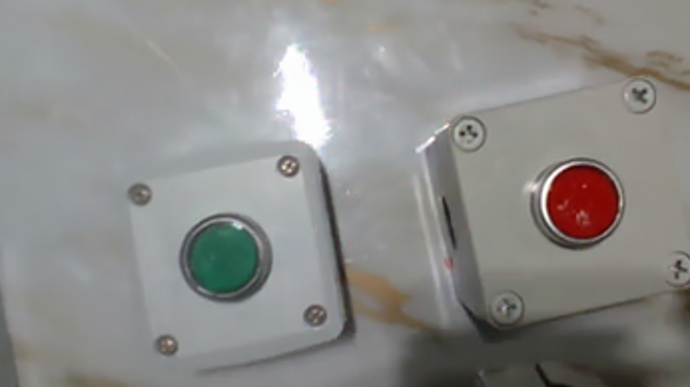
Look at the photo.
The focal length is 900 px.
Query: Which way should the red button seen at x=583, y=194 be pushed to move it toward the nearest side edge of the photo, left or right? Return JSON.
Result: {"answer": "right"}
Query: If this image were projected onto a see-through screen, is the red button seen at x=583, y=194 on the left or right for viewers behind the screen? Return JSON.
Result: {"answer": "left"}
